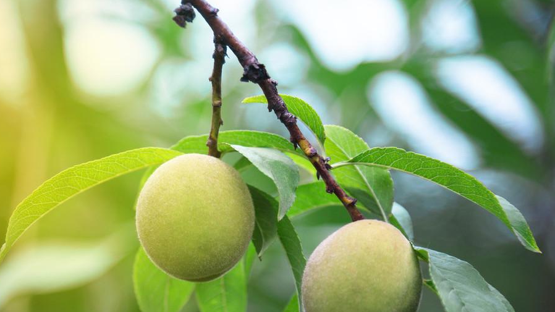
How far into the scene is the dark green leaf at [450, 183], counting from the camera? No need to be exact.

Approximately 0.36m.

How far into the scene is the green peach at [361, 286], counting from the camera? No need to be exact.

Approximately 0.36m.

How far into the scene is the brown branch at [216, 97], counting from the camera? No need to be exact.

Approximately 0.38m.

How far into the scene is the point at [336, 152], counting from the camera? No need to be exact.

Approximately 0.40m.

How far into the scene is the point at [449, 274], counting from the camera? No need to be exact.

Approximately 0.35m.

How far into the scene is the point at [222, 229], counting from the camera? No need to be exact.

Approximately 0.37m.

